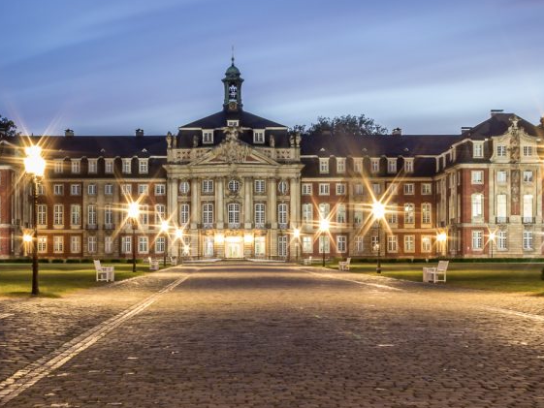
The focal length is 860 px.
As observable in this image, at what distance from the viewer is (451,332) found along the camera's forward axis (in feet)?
54.0

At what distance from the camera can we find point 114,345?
565 inches

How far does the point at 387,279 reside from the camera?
42.5m

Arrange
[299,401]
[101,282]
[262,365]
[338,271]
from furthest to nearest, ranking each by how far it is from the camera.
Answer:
[338,271], [101,282], [262,365], [299,401]

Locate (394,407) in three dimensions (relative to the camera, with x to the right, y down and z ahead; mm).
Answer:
(1252, 2090, 8824)

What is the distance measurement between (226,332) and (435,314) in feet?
22.1

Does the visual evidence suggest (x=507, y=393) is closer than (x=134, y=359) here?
Yes

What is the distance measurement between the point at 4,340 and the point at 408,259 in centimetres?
6261

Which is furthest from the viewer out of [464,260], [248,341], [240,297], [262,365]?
[464,260]

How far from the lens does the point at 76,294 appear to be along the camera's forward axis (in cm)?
2914

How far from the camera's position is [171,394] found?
951cm

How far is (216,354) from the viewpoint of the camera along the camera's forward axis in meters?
13.0

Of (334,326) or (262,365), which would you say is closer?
(262,365)

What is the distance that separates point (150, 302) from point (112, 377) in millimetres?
14484

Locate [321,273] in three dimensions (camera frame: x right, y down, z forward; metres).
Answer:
(3.02, 4.28, 52.60)

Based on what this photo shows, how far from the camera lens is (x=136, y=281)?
39.8 metres

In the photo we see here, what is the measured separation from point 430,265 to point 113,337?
1977 inches

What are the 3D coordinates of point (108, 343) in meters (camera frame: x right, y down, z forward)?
(-2.83, 2.41, 14.69)

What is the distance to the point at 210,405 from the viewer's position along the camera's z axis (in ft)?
29.1

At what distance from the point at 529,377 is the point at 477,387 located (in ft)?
3.42

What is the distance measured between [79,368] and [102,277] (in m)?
28.7

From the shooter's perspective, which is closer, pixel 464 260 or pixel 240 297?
pixel 240 297

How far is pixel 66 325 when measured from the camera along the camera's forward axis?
18022mm
